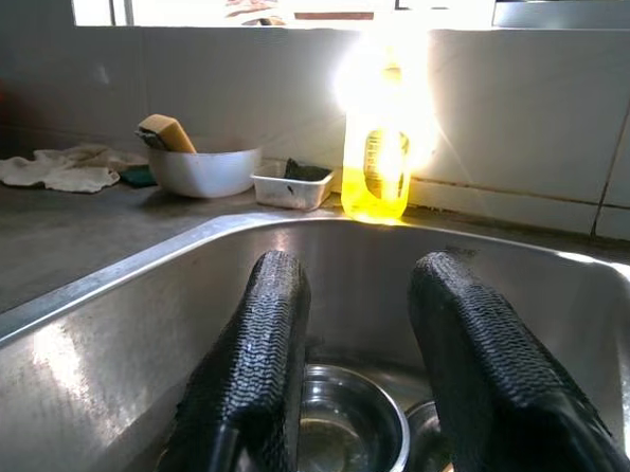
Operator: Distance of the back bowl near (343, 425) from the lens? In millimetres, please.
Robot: Roughly 424 mm
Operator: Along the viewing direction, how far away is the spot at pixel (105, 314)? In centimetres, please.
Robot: Roughly 29.4 cm
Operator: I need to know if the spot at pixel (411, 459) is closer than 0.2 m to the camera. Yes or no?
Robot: No
